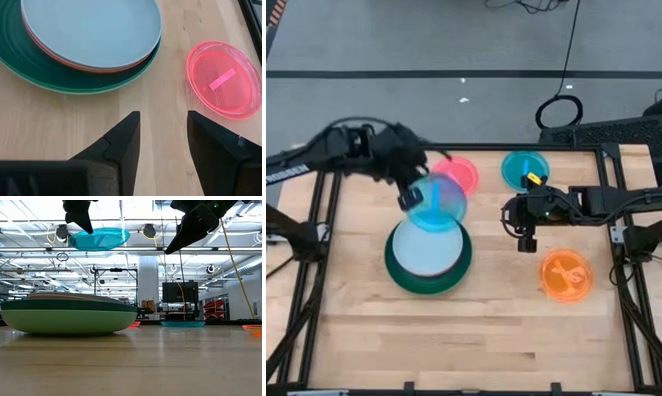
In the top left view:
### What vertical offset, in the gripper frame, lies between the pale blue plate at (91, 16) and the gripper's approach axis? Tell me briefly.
Shift 4.5 cm up to line up.

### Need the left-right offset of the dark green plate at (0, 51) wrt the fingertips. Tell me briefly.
My estimate is 17.8 cm to the left.

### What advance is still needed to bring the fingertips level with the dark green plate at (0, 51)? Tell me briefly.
Looks like 14.0 cm.

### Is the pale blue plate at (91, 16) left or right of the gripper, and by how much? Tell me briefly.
About 8.5 cm to the left, I think.

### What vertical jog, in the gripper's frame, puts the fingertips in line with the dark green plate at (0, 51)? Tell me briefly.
Move 0.9 cm up.

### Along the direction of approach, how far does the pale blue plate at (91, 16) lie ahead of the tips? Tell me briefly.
Roughly 21.9 cm ahead of the tips.

